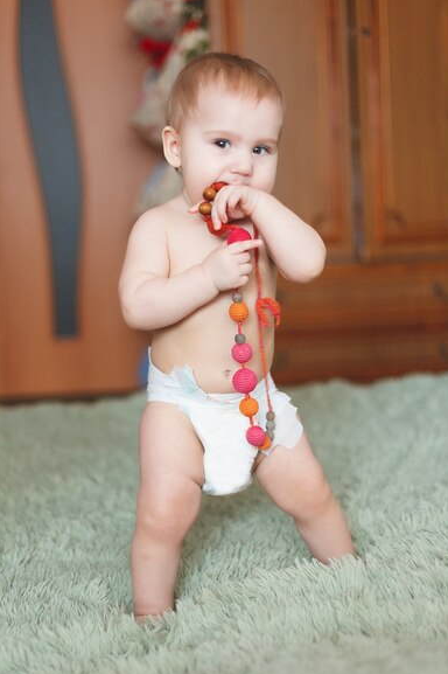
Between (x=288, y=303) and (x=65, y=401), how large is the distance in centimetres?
76

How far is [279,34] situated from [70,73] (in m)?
0.73

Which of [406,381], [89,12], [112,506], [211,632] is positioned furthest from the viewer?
[89,12]

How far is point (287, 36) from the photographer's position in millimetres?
2152

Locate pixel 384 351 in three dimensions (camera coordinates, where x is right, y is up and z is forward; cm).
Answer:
(45, -4, 234)

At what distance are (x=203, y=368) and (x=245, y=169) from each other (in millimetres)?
232

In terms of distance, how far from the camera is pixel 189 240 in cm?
97

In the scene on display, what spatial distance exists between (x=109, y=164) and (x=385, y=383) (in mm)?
1170

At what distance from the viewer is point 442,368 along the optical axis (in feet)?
7.78

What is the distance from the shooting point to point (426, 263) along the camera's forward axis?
2.30 meters

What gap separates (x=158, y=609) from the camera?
0.91m

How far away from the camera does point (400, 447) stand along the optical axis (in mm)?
1497

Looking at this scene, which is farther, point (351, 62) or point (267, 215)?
point (351, 62)

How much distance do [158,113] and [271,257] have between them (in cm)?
139

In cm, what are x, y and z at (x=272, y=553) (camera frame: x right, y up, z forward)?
(6, -27, 106)

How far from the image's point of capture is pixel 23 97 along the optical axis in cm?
251

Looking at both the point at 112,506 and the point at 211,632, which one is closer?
the point at 211,632

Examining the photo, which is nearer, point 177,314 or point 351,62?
point 177,314

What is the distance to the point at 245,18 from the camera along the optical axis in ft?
6.99

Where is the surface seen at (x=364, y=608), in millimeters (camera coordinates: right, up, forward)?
(138, -266, 819)

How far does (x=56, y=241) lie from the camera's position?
258 centimetres

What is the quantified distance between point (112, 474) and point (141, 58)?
61.9 inches

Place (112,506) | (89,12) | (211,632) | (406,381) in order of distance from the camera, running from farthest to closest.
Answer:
1. (89,12)
2. (406,381)
3. (112,506)
4. (211,632)
